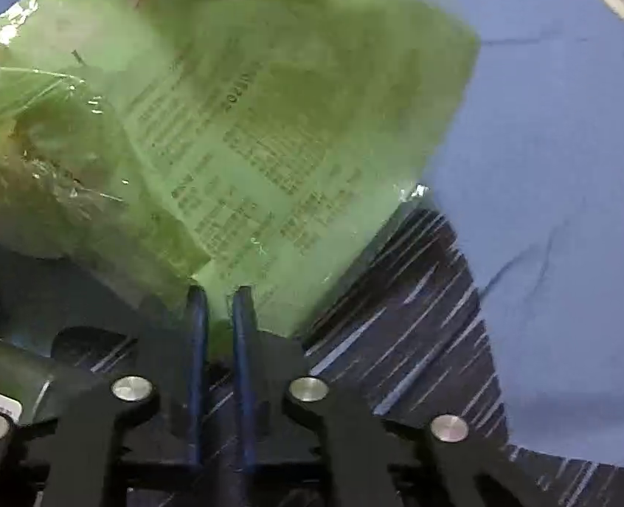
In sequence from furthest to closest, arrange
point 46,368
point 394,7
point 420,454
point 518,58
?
point 518,58, point 394,7, point 46,368, point 420,454

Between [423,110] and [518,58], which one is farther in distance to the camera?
[518,58]

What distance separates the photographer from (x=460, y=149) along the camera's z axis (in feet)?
0.52

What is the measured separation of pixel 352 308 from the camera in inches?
5.50

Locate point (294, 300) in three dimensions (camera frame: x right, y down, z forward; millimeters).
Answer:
(-5, 14, 131)

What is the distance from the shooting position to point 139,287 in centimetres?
12.2

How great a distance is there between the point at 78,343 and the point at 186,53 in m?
0.11

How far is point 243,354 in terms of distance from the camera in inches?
3.67

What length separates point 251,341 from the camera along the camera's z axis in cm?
9.7

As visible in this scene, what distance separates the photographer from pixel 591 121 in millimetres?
158

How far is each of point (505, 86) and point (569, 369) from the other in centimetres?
11.3

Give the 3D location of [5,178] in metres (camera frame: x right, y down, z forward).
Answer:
(-0.087, -0.019, 0.107)

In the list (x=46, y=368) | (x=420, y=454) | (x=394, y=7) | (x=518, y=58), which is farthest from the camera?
(x=518, y=58)

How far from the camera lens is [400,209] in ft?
0.48

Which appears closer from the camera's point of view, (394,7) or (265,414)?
(265,414)

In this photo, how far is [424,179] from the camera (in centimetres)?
15.7

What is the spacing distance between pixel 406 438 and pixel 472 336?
2.42 inches

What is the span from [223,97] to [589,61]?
172 millimetres

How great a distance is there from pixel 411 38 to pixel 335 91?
2.8cm

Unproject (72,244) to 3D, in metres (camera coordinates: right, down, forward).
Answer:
(-0.068, -0.001, 0.118)

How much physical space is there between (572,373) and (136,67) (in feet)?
0.53

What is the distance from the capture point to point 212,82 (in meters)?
0.12

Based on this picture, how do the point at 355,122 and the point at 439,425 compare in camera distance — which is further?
the point at 355,122
